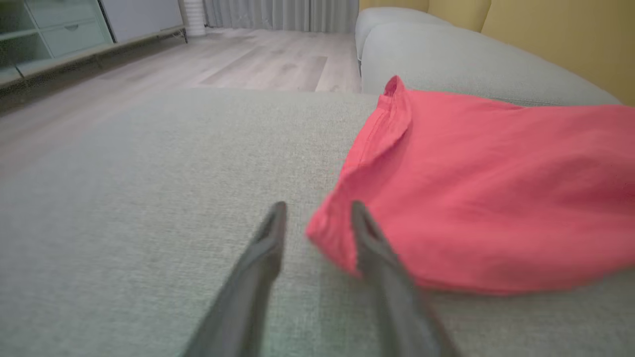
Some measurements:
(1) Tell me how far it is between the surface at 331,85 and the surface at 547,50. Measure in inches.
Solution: Roughly 40.3 inches in a straight line.
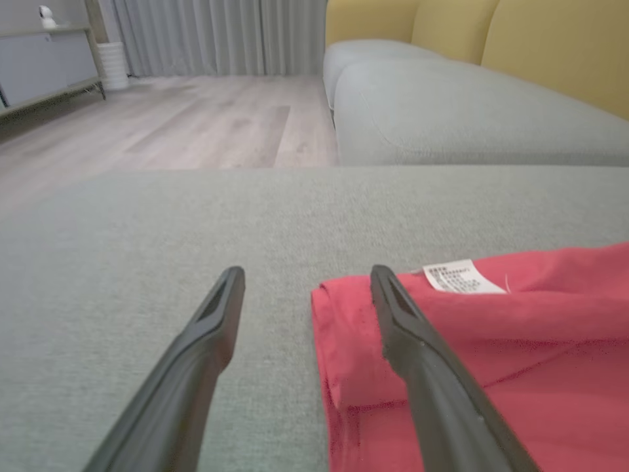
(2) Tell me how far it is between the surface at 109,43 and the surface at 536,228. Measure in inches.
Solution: Roughly 129.2 inches in a straight line.
